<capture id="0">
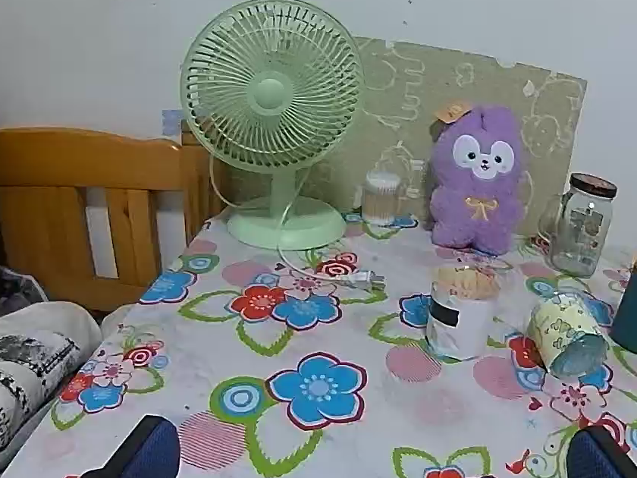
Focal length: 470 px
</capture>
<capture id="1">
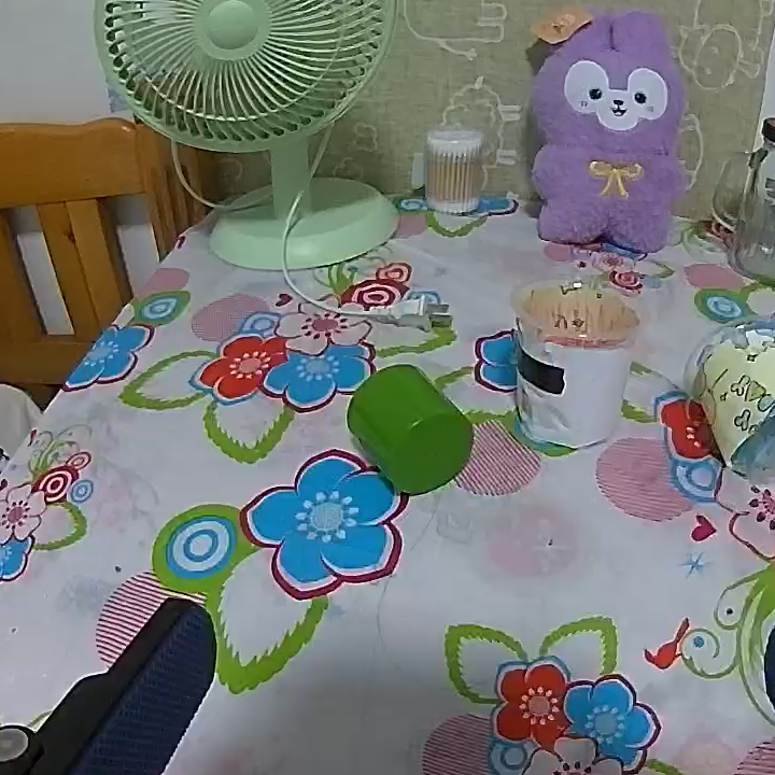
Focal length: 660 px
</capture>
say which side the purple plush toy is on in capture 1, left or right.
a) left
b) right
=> b
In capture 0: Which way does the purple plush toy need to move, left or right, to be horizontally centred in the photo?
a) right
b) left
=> b
